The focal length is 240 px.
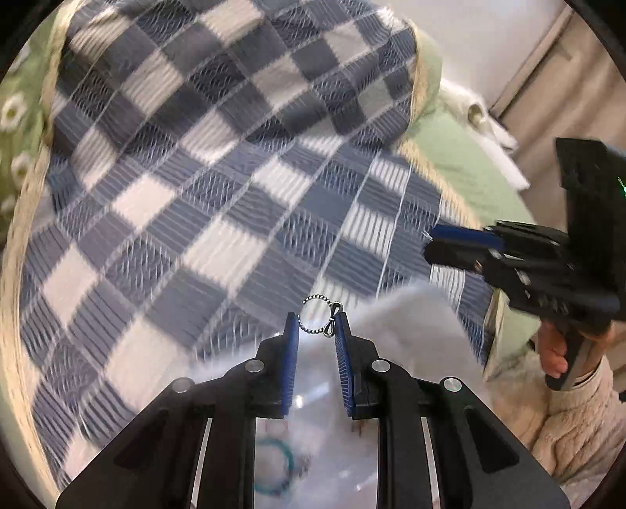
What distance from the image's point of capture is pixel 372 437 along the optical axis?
0.197 meters

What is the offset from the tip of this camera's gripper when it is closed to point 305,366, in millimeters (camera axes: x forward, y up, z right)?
(89, -69, -6)

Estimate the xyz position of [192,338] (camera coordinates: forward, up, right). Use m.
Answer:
(0.199, -0.073, -0.113)

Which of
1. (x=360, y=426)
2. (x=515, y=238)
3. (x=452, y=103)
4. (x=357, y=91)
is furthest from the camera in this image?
(x=452, y=103)

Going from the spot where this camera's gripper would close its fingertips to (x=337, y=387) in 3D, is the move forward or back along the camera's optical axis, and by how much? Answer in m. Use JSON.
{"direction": "forward", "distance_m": 0.087}

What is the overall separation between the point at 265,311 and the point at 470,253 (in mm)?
190

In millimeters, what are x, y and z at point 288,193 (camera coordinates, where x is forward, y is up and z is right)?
(332, 95, -33)

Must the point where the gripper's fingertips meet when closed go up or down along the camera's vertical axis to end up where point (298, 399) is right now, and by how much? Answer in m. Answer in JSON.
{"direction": "down", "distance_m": 0.097}

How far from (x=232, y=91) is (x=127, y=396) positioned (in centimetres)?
41.4

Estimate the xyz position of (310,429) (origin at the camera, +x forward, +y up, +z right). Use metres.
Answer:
(0.188, -0.160, -0.002)

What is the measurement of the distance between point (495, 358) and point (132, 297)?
0.519 meters

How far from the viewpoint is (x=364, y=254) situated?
31.5 centimetres

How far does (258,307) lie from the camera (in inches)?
9.27

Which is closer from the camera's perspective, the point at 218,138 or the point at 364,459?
the point at 364,459

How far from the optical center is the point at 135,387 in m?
0.154

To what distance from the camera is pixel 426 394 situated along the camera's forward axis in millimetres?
66

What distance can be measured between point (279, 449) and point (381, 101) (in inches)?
22.76

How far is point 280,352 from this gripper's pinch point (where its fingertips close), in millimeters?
43

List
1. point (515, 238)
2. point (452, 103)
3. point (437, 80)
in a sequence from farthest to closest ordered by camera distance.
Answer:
point (452, 103)
point (437, 80)
point (515, 238)

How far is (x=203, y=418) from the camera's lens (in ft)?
0.197

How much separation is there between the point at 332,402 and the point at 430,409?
0.172 metres

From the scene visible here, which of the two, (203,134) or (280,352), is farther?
(203,134)

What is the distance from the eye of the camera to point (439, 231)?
0.505 ft

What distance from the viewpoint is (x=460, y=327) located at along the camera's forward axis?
215 millimetres

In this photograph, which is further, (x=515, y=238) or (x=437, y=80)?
(x=437, y=80)

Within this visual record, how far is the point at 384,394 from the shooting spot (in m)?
0.067

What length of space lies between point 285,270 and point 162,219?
6.55 inches
